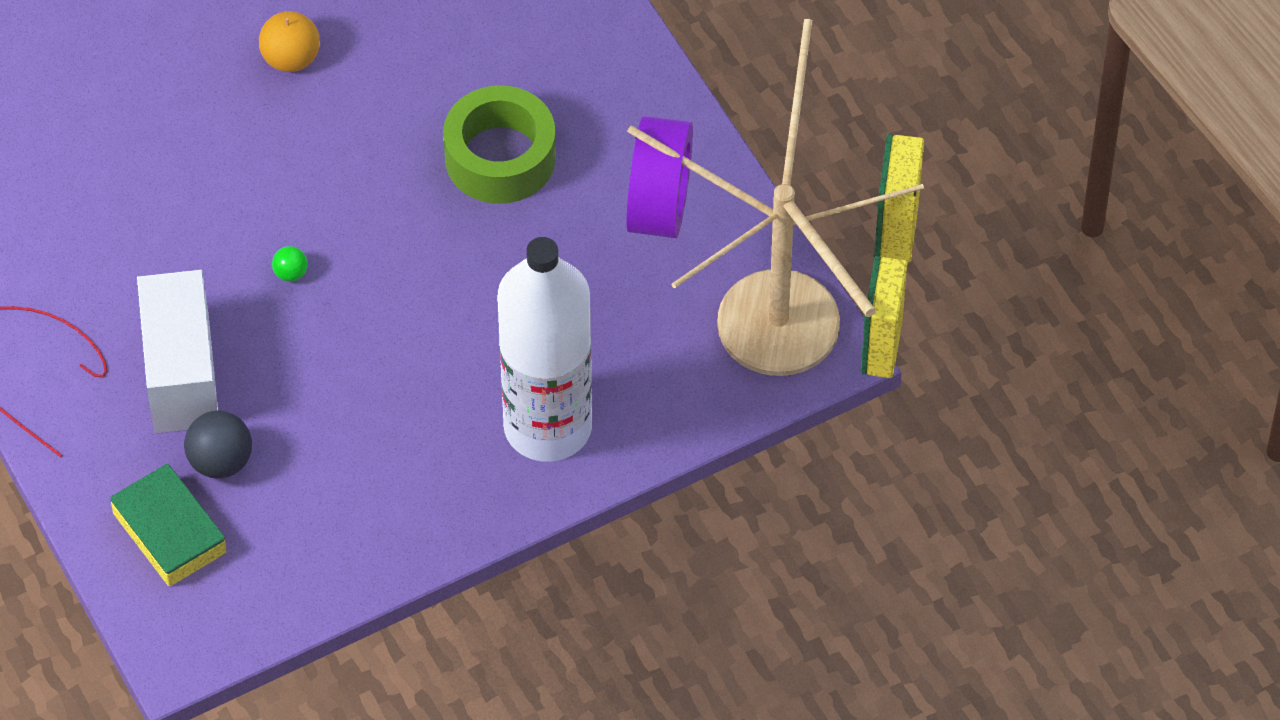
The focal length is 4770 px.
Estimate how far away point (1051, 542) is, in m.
5.596
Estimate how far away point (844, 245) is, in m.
5.820
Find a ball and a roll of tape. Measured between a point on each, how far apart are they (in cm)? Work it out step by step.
Ball: pixel (218, 444), depth ~ 464.6 cm
Roll of tape: pixel (659, 178), depth ~ 462.5 cm
Offset across the image ~ 50.1 cm
Depth offset = 464.6 - 462.5 = 2.1 cm
Distance = sqrt(offset across the image**2 + depth offset**2) = sqrt(50.1**2 + 2.1**2) = 50.1 cm
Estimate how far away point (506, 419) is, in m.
4.689
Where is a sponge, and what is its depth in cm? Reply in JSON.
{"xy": [901, 206], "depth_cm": 464.6}
